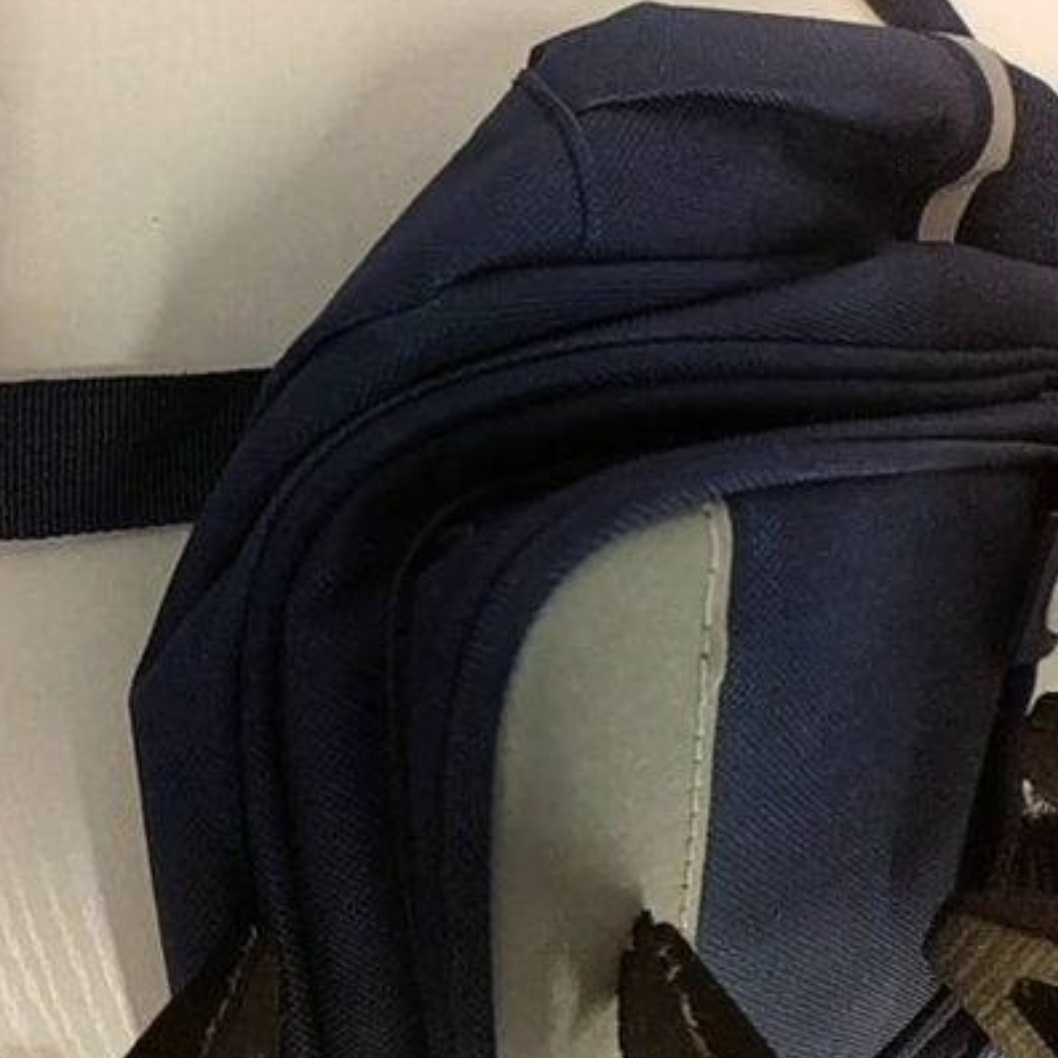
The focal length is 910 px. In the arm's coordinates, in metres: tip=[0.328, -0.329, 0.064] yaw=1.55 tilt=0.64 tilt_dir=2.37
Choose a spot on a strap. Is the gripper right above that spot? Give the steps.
Strap: at (54, 455)
Going straight down, the gripper lands at: (466, 959)
Error right in the picture ≈ -0.040 m
Error up in the picture ≈ 0.059 m
Picture right, in the arm's axes = (cos(yaw), sin(yaw)) = (cos(1.55), sin(1.55)) = (0.021, 1.000)
Picture up, in the arm's axes = (-sin(yaw), cos(yaw)) = (-1.000, 0.021)
Move = error right · picture right + error up · picture up = -0.040 · (0.021, 1.000) + 0.059 · (-1.000, 0.021) = (-0.060, -0.039) m
Goal = tip + move = (0.328, -0.329) + (-0.060, -0.039) = (0.268, -0.368) m
Length of the move = √((-0.060)² + (-0.039)²) = 0.072 m
Lined up (within 0.02 m)? 0.072 ≥ 0.02, so no
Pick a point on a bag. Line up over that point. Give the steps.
Bag: at (917, 396)
Going straight down, the gripper lands at: (466, 959)
Error right in the picture ≈ 0.067 m
Error up in the picture ≈ 0.066 m
Picture right, in the arm's axes = (cos(yaw), sin(yaw)) = (cos(1.55), sin(1.55)) = (0.021, 1.000)
Picture up, in the arm's axes = (-sin(yaw), cos(yaw)) = (-1.000, 0.021)
Move = error right · picture right + error up · picture up = 0.067 · (0.021, 1.000) + 0.066 · (-1.000, 0.021) = (-0.065, 0.068) m
Goal = tip + move = (0.328, -0.329) + (-0.065, 0.068) = (0.263, -0.261) m
Length of the move = √((-0.065)² + 0.068²) = 0.094 m
Lined up already (within 0.02 m)? 0.094 ≥ 0.02, so no
